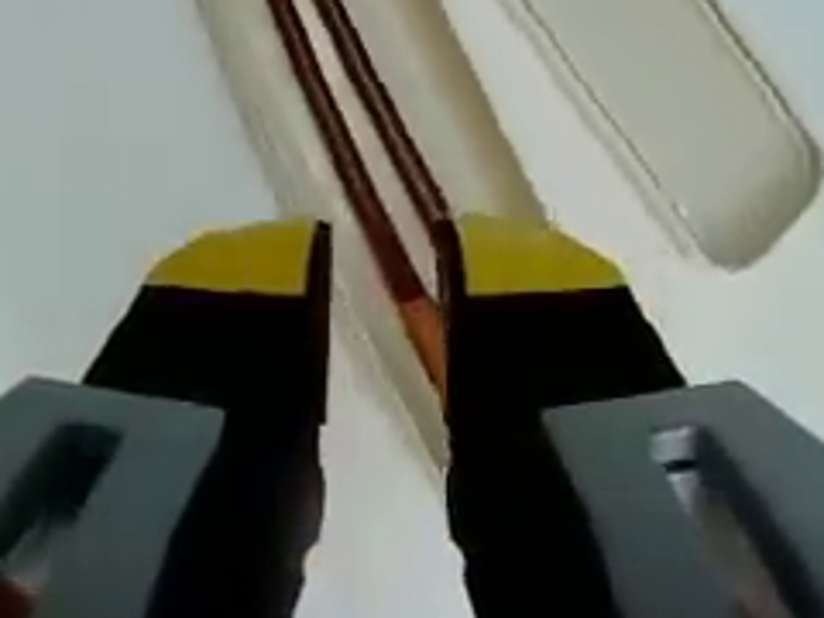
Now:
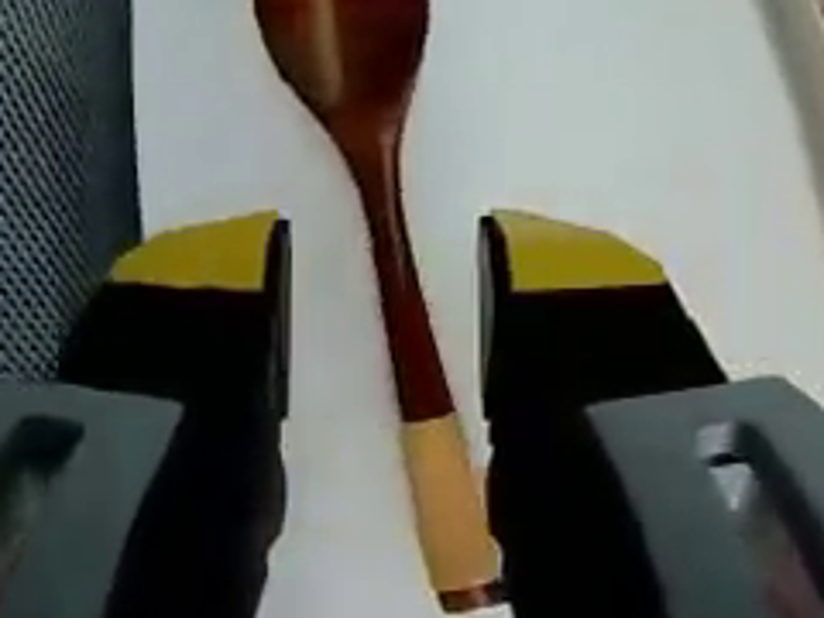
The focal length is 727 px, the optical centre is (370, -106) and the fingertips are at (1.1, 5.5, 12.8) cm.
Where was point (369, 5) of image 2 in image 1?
out of view
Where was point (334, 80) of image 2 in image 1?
out of view
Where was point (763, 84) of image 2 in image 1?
[248, 184]
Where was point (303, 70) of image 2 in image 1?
out of view
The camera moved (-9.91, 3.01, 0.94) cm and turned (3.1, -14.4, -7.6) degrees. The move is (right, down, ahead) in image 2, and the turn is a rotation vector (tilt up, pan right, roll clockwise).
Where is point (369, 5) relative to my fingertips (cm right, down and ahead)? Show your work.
Same point in image 1: out of view, so can't triangulate
Depth ≈ 16.4 cm
Right of the camera = (x - centre x) * depth / focal length = (369 - 370) * 16.4 / 727 = 0.0 cm
Down from the camera = (y - centre y) * depth / focal length = (5 - (-106)) * 16.4 / 727 = 2.5 cm
Offset = (right, down, depth) - fingertips = (0.0, 2.5, 16.4) - (1.1, 5.5, 12.8) = (-1.1, -3.0, 3.6) cm
Between the fingers? no
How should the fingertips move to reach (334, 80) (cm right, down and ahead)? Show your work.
Same point in image 1: out of view, so can't triangulate
Depth ≈ 15.8 cm
Right of the camera = (x - centre x) * depth / focal length = (334 - 370) * 15.8 / 727 = -0.8 cm
Down from the camera = (y - centre y) * depth / focal length = (80 - (-106)) * 15.8 / 727 = 4.0 cm
Offset = (right, down, depth) - fingertips = (-0.8, 4.0, 15.8) - (1.1, 5.5, 12.8) = (-1.9, -1.5, 3.0) cm
Between the fingers? no
